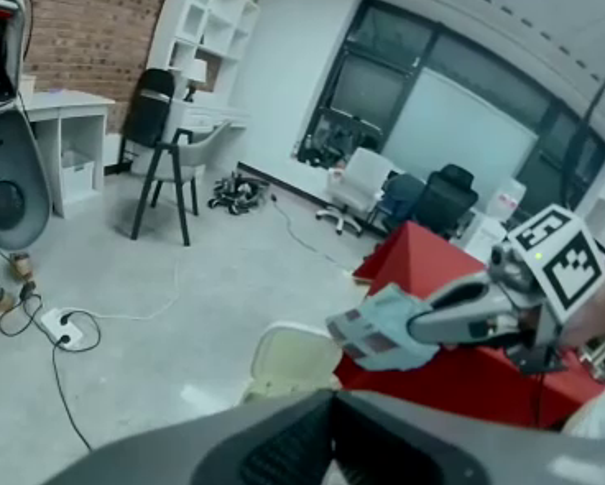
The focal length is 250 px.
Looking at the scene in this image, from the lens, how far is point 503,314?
0.601 ft

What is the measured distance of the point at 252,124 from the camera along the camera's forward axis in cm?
292.4

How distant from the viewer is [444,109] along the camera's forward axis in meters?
2.534

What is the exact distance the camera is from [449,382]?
1.191 feet

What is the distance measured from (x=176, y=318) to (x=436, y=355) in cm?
110.6

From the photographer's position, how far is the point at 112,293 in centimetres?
104.7

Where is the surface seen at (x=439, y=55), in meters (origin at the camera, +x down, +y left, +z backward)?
(-2.278, -1.549, -2.345)

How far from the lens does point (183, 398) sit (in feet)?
2.567

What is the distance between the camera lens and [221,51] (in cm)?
218.3

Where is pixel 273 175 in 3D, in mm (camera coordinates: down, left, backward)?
(-858, 368, -3137)

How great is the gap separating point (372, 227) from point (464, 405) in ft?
8.767

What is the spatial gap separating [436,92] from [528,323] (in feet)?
10.764

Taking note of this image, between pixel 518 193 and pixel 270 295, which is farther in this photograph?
pixel 518 193

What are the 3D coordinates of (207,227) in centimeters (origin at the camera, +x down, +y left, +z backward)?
(-11.7, 70.2, -181.3)

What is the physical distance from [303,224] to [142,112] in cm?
176.4

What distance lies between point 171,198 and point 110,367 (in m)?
1.538

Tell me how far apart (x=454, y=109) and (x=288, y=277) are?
2.763m

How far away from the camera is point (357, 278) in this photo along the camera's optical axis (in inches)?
41.43

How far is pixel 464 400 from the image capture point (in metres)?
0.362

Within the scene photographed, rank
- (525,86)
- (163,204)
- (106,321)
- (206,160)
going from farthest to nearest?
1. (525,86)
2. (163,204)
3. (206,160)
4. (106,321)

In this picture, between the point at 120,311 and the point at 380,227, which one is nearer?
the point at 120,311

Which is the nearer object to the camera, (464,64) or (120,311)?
(120,311)

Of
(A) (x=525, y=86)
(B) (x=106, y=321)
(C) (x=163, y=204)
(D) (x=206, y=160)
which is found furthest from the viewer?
(A) (x=525, y=86)
